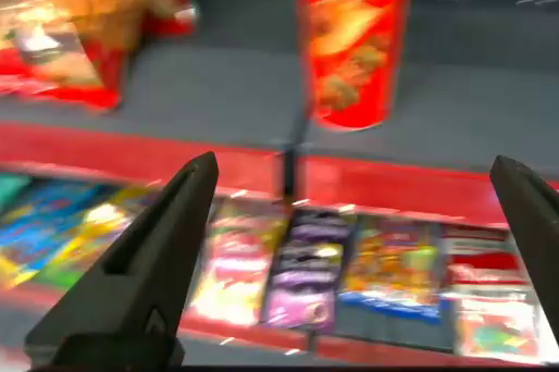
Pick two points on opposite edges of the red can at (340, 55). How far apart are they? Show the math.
Real size ≈ 6.9 cm
Edge pixels: (303, 55), (400, 55)
Apparent size = 400 - 303 = 97 px
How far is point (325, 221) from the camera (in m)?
0.686
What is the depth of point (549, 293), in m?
0.094
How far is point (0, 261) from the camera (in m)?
0.679
